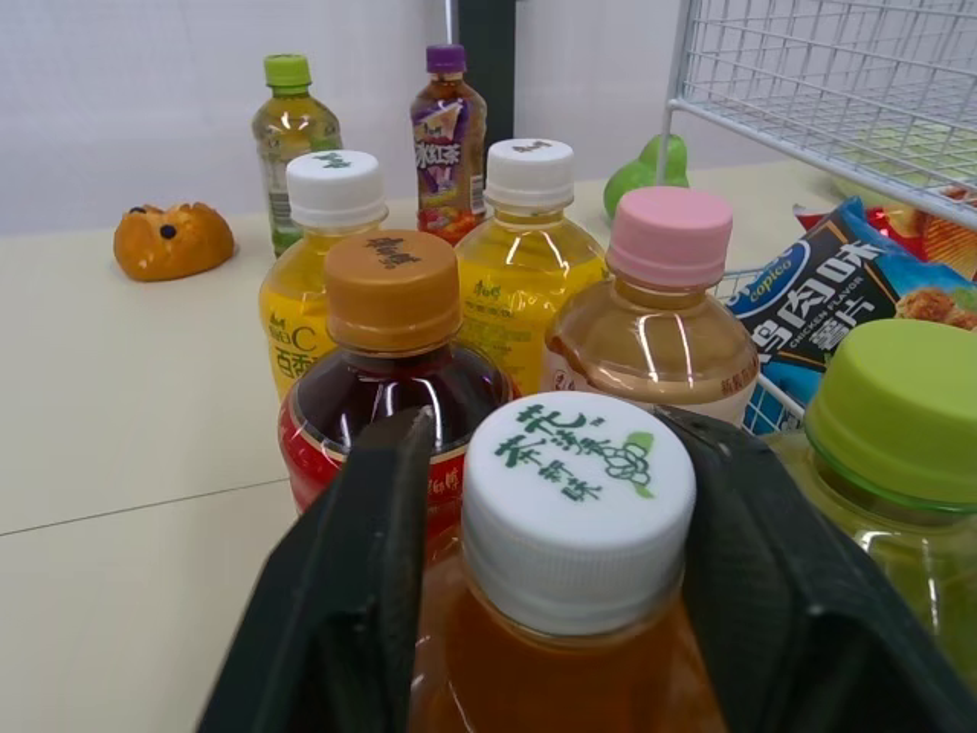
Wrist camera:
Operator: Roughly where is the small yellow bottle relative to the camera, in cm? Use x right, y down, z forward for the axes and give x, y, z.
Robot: (-4.5, -5.4, 17.8)
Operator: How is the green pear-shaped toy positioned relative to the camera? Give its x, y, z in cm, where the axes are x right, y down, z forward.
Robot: (12.4, -16.3, 51.3)
